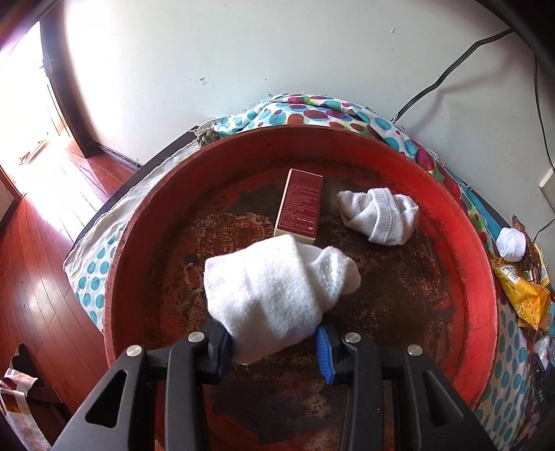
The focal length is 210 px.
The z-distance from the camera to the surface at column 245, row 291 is 9.1 centimetres.
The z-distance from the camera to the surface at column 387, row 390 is 10.8 centimetres.
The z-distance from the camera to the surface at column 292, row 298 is 9.2 centimetres.
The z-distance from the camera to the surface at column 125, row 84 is 48.6 centimetres.
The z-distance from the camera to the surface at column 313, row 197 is 15.7 centimetres.
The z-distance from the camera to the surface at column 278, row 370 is 12.1 centimetres.
